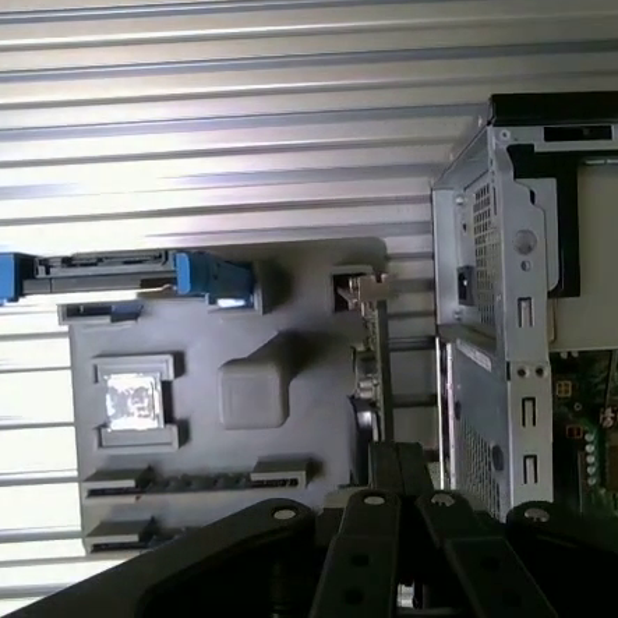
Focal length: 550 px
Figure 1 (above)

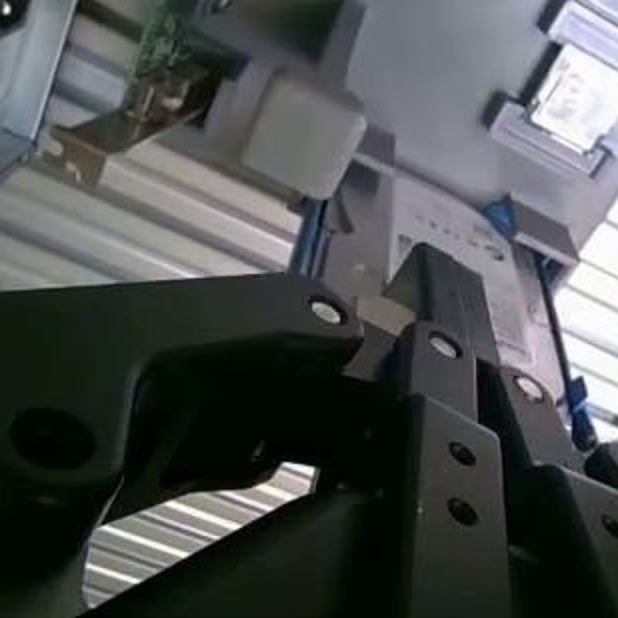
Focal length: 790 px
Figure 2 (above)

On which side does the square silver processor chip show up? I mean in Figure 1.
left
